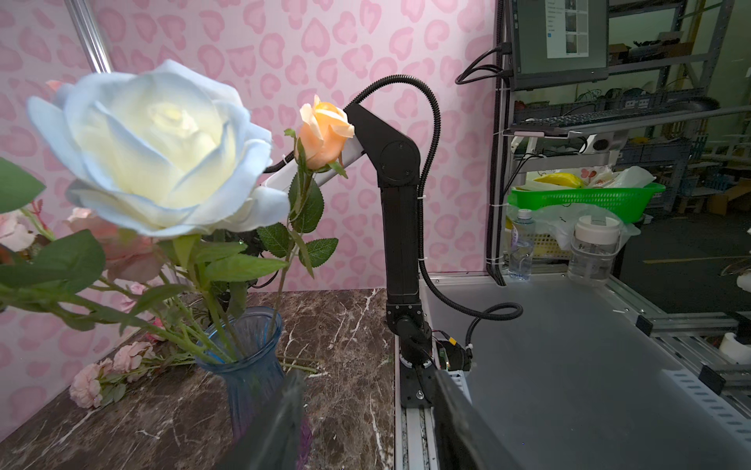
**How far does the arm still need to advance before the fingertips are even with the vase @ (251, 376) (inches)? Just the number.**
5.7

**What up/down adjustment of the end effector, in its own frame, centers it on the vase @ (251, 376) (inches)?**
down by 7.6

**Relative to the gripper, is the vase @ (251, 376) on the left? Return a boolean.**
True

